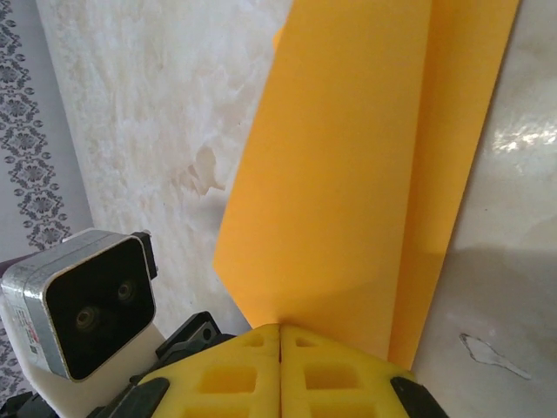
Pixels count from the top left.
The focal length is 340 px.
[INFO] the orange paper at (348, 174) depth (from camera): 0.083 metres.
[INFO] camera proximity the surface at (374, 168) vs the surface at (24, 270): The surface at (374, 168).
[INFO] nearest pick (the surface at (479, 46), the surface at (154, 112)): The surface at (479, 46).
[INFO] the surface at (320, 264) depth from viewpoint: 0.089 metres.
